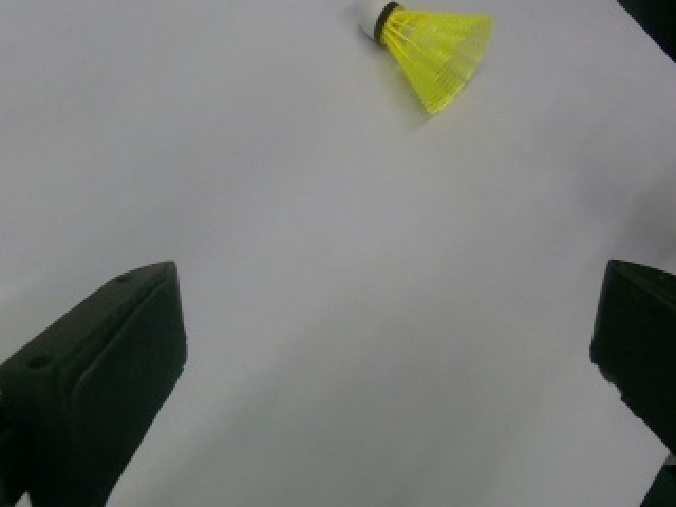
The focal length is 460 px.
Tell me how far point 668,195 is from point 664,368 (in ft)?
1.169

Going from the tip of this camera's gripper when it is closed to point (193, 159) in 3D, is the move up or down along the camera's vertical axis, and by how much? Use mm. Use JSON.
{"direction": "up", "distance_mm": 59}

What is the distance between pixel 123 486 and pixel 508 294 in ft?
0.756

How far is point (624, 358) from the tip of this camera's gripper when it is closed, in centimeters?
5.3

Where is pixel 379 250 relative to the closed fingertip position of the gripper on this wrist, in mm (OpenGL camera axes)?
(13, 9, -156)

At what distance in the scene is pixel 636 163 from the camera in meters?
0.355

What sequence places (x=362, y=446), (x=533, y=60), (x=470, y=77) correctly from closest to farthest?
1. (x=362, y=446)
2. (x=470, y=77)
3. (x=533, y=60)

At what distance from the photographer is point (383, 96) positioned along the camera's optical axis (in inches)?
11.98

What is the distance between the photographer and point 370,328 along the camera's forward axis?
25.3cm

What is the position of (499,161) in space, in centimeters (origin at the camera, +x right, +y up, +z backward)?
(11.2, 6.4, -31.6)

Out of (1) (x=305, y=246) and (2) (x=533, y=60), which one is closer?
(1) (x=305, y=246)

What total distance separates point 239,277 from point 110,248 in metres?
0.064

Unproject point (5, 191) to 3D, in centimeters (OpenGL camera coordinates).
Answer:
(-16.0, 3.0, -22.1)

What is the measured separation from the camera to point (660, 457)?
11.13 inches

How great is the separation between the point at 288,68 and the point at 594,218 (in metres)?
0.237

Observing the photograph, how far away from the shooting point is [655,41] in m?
0.414

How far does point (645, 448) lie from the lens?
28.1cm

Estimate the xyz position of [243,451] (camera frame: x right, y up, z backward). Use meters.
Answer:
(-0.044, -0.094, -0.217)

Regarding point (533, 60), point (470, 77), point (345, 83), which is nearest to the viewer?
point (345, 83)

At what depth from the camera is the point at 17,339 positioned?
20.4 cm

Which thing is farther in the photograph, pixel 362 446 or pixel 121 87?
pixel 121 87

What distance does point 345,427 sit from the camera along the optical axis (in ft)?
0.765

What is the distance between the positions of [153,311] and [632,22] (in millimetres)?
488

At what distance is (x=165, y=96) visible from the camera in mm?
259

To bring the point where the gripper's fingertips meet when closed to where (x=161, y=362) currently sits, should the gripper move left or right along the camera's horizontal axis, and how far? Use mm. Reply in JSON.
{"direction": "left", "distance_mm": 43}

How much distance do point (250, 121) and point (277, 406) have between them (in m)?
0.161
